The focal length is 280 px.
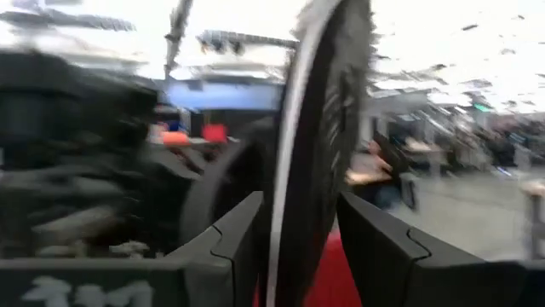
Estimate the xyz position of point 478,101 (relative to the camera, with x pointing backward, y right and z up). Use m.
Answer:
(-5.021, 3.759, 1.003)

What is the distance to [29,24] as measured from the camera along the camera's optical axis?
3689 mm

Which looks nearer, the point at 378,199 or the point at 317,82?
the point at 317,82

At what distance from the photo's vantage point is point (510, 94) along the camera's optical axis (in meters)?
4.77

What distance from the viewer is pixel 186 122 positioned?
3.62 metres

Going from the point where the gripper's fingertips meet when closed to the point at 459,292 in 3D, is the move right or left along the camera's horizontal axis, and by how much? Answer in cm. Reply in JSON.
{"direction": "right", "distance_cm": 2.1}

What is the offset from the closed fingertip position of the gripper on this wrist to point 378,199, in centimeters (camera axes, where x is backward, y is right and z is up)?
(-301.6, 118.0, -48.3)

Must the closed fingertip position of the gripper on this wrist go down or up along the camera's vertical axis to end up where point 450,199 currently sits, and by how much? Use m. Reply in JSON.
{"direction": "down", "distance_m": 0.689}

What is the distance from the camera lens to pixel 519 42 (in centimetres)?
412.8

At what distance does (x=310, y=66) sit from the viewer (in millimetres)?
71

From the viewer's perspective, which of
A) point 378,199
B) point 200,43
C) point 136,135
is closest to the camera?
point 136,135

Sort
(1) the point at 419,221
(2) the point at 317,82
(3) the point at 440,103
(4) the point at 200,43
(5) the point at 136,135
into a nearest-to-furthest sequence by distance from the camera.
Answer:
1. (2) the point at 317,82
2. (5) the point at 136,135
3. (1) the point at 419,221
4. (4) the point at 200,43
5. (3) the point at 440,103

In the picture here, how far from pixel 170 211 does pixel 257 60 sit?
15.411ft

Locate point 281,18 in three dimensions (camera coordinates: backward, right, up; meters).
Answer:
(-3.932, 0.114, 1.961)

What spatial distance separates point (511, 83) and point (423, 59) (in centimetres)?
151.3

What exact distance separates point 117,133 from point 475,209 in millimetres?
4862

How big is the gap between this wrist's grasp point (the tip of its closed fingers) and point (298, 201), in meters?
0.03

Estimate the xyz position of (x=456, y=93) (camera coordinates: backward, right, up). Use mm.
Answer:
(-5017, 3362, 1142)

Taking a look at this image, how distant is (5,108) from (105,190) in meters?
0.10

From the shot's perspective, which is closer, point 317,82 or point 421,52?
point 317,82

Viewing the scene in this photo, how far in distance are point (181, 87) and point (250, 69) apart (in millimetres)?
1143

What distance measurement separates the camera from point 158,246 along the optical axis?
0.573 ft

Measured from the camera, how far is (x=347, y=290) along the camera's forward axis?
0.52 meters

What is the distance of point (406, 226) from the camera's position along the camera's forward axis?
0.07 m

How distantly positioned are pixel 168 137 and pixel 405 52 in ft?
13.91

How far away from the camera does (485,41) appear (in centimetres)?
422.2

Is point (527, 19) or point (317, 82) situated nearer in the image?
point (317, 82)
